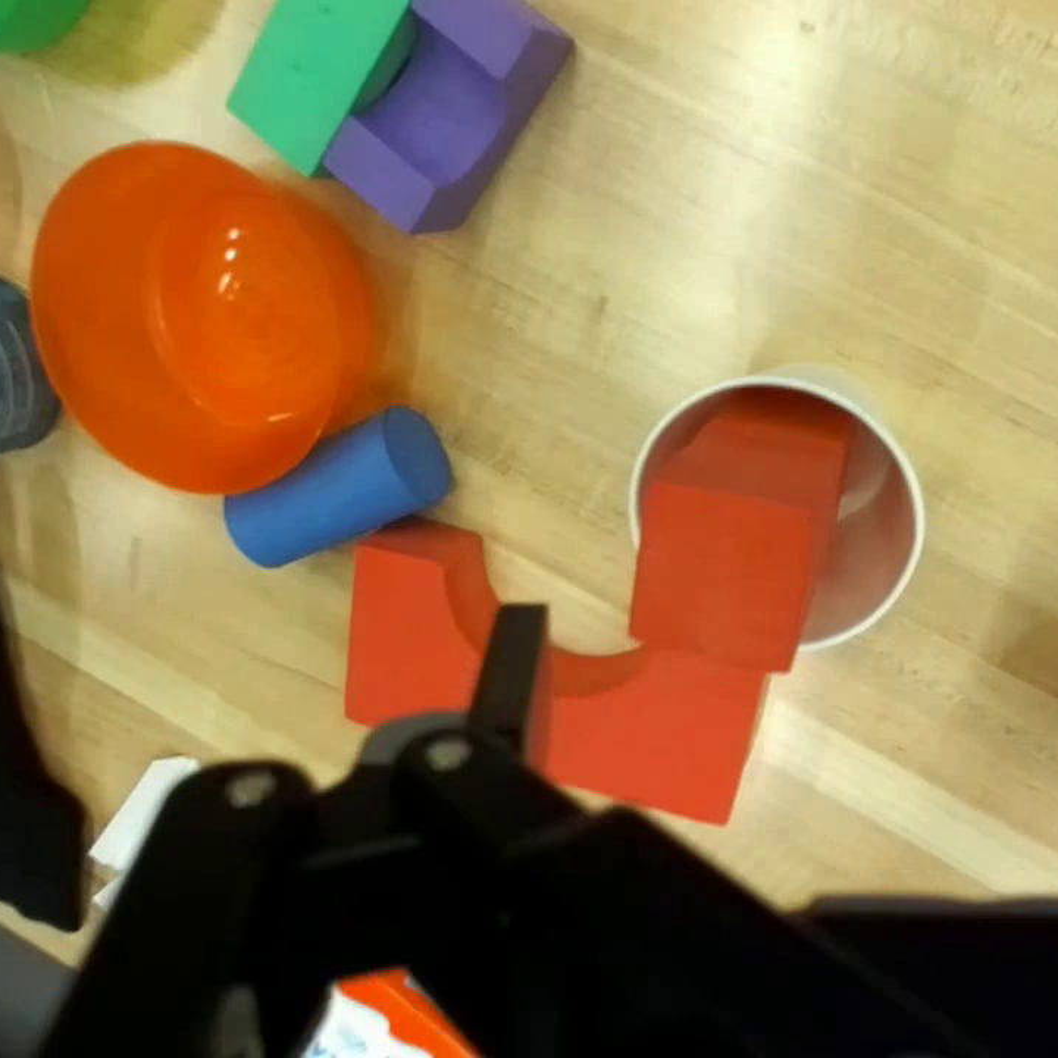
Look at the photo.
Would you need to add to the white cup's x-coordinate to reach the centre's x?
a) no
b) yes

a) no

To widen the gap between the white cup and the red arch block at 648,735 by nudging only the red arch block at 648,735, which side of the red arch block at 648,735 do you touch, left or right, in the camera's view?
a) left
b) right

b) right

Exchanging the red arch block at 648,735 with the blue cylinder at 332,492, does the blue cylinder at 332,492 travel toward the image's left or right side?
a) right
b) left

a) right

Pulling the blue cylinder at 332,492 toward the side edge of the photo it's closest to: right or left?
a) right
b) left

b) left

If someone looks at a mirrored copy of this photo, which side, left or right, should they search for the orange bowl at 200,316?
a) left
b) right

b) right

